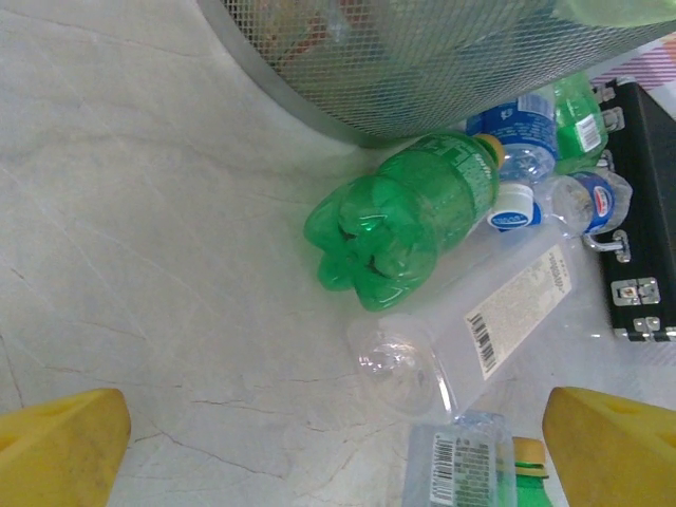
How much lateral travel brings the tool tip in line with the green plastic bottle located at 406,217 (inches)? right 1.3
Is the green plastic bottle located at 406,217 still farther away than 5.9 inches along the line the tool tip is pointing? No
